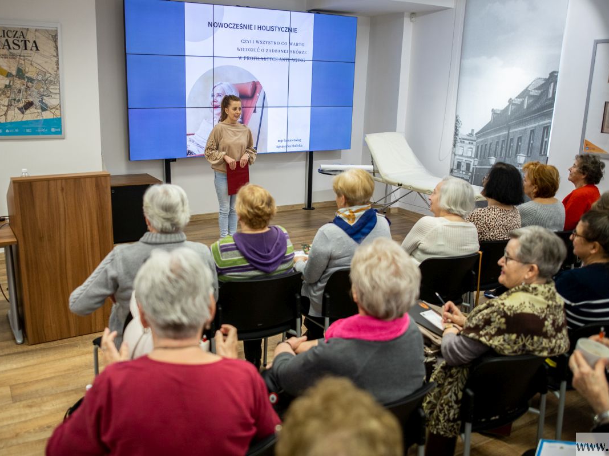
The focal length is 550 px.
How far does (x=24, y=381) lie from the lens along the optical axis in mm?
3146

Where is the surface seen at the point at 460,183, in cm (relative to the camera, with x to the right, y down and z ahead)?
(87, -25, 305)

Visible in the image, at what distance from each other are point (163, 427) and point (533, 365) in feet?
4.41

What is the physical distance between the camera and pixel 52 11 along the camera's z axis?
475 centimetres

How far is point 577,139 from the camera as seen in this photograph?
5.36m

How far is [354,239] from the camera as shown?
9.29ft

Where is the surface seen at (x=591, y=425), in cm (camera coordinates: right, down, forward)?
(149, 103, 285)

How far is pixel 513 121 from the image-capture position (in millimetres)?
6027

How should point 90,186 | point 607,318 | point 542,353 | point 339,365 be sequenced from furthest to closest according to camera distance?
point 90,186
point 607,318
point 542,353
point 339,365

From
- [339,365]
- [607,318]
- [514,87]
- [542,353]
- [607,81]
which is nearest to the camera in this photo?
[339,365]

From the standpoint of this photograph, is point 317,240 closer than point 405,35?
Yes

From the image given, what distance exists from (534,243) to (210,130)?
4893mm

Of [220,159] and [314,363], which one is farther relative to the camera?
[220,159]

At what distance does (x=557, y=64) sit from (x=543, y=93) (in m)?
0.31

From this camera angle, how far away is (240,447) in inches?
52.7

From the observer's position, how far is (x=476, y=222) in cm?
343

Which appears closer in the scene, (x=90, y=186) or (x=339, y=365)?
(x=339, y=365)

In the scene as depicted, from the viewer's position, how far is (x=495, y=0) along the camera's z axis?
6.06m

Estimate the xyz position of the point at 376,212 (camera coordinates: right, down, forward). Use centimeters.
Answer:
(39, -8, 295)

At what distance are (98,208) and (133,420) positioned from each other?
8.18ft

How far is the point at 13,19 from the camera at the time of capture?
4651 millimetres

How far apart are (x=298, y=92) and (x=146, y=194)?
15.8 feet

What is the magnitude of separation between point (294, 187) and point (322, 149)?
65 cm
